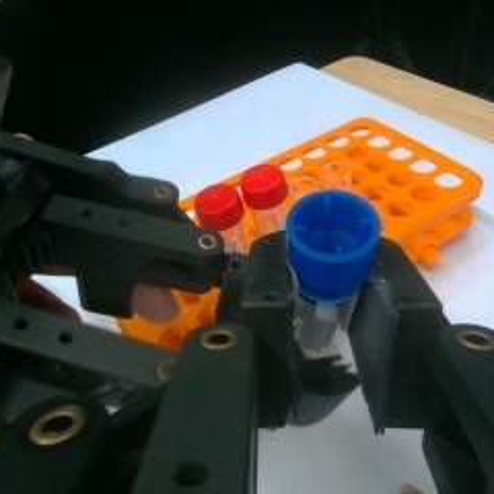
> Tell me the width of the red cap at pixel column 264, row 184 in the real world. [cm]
2 cm
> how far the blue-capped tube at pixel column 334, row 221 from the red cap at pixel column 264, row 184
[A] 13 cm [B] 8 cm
A
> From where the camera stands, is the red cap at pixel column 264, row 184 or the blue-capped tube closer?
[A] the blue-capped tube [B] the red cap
A
